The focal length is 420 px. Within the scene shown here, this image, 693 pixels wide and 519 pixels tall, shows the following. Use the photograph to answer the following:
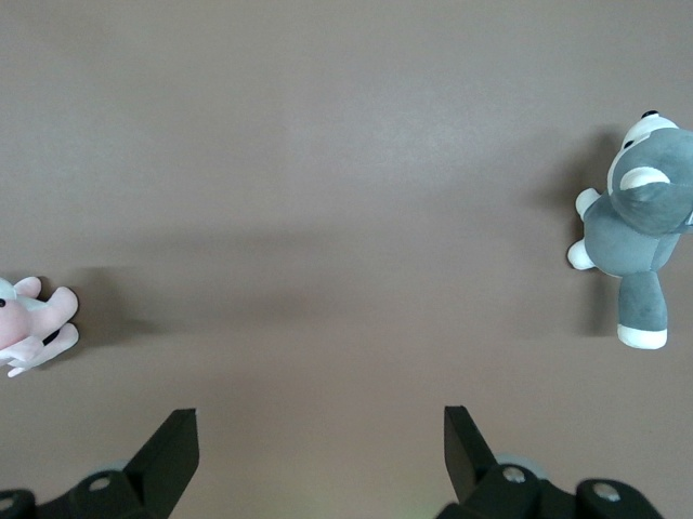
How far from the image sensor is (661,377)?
625mm

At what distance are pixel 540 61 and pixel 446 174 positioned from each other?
0.616ft

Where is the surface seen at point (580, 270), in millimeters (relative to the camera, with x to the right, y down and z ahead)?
(331, 14, 595)

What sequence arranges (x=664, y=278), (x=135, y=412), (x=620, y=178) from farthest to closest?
(x=135, y=412), (x=664, y=278), (x=620, y=178)

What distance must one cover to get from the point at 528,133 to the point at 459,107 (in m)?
0.10

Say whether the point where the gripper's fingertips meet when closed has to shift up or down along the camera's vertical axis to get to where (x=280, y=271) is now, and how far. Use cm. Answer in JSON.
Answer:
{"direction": "up", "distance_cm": 4.5}

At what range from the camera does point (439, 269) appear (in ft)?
1.96

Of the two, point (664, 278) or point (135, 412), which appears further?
point (135, 412)

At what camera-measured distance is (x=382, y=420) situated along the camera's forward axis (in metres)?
0.64

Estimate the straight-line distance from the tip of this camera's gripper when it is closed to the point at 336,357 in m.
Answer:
0.47

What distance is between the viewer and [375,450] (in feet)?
2.14

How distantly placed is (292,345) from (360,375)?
0.11 m

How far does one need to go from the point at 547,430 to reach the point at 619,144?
43.4cm

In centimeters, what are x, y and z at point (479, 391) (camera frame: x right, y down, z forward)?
(19.7, 19.8, 63.3)

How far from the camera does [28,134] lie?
565mm

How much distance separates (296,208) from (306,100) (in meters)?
0.14

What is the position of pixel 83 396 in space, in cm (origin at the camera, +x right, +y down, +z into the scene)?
(-40.7, 20.8, 63.8)

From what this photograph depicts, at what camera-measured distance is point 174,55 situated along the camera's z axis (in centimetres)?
54.5

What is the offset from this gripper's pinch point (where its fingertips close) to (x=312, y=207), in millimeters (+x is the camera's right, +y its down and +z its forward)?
(-40, -135, 417)

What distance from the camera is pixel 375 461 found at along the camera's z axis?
2.150 ft

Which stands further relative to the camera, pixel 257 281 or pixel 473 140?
pixel 257 281

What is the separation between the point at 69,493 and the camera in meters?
0.10

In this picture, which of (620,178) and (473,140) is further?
(473,140)

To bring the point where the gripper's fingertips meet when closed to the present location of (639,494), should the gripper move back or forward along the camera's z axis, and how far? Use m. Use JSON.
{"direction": "back", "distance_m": 0.070}

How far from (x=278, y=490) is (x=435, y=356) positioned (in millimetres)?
334

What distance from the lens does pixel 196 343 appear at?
2.035 ft

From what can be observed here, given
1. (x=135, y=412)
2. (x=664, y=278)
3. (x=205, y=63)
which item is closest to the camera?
(x=205, y=63)
